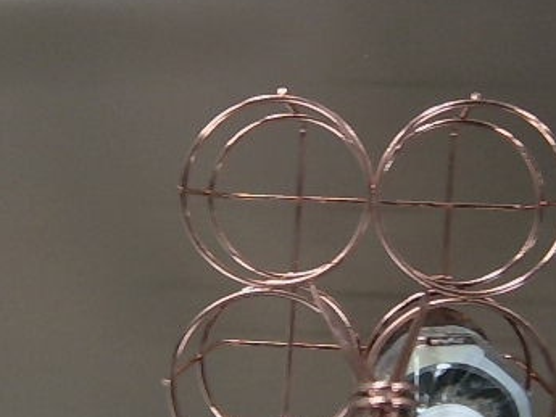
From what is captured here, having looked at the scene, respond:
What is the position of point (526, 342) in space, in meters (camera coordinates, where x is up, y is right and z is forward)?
(-0.097, 0.179, 0.532)

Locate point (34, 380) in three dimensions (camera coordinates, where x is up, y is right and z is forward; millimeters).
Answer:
(-133, -188, 584)

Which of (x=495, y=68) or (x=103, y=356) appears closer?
(x=495, y=68)

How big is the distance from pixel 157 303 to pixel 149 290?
0.012 metres

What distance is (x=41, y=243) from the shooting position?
1.916 ft

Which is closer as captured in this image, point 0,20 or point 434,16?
point 434,16

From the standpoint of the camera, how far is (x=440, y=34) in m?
0.547

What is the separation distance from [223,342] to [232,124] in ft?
0.537

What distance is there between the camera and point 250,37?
1.852ft

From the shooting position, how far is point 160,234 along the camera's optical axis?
0.572 meters

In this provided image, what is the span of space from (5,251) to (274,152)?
0.223 meters

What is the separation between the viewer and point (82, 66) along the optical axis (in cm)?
58.1

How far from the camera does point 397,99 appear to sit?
1.805 ft

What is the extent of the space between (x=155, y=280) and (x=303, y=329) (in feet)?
0.388

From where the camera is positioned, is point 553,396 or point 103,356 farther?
point 103,356

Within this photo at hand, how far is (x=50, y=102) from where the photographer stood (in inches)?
22.99

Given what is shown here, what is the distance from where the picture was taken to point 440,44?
1.793ft

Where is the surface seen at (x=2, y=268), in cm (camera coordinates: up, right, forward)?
(-4.6, -21.3, 58.8)

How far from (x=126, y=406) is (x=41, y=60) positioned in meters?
0.273

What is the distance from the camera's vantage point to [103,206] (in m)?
0.578

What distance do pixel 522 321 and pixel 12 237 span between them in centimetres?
38.8
